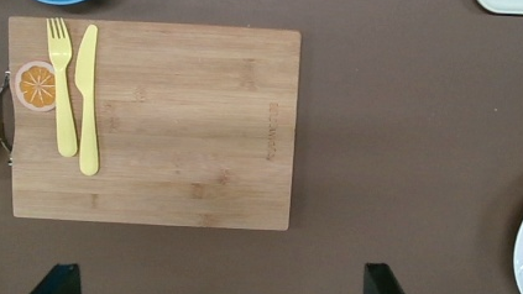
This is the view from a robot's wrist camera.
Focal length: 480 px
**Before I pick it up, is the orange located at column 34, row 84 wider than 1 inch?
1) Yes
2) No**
1

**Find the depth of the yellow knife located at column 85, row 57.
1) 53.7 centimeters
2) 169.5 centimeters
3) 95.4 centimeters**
1

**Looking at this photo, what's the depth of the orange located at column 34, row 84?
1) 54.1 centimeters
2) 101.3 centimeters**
1

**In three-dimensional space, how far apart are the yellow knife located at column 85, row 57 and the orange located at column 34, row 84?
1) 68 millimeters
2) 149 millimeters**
1

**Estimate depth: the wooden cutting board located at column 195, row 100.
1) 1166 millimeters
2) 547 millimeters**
2

